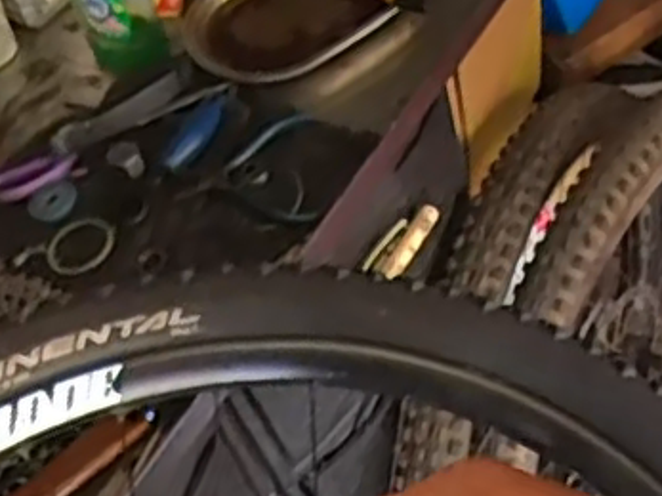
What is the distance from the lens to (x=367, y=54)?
0.897 meters

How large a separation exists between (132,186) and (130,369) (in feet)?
0.697

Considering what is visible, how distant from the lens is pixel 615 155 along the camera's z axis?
3.166 feet

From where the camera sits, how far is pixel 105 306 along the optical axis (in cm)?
66.2

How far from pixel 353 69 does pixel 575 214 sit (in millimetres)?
238

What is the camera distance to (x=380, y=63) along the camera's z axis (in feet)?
2.947

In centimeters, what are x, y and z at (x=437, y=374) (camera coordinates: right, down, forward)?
(6.7, 7.9, 66.4)

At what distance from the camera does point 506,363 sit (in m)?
0.651

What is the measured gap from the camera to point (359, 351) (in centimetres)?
66.6

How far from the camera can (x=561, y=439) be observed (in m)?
0.655

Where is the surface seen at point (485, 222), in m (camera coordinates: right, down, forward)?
(0.143, -0.024, 0.974)

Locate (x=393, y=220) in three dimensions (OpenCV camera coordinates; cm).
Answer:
(5.6, -2.4, 92.8)

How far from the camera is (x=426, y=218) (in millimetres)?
901

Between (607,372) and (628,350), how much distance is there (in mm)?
578

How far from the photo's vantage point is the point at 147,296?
0.665 metres

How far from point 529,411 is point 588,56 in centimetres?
79.7
